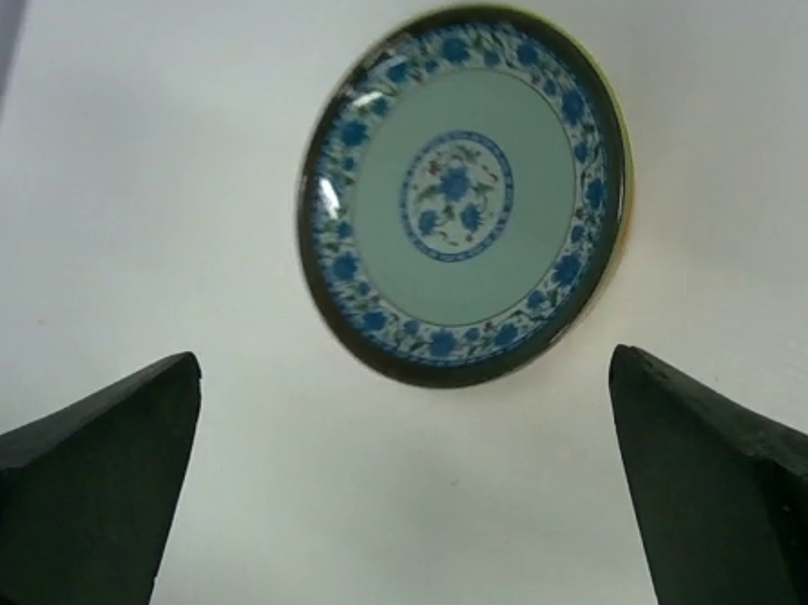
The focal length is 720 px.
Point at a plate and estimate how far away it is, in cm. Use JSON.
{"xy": [464, 198], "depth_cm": 29.8}
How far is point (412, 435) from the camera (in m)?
0.32
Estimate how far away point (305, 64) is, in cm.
35.8
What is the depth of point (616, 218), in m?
0.24
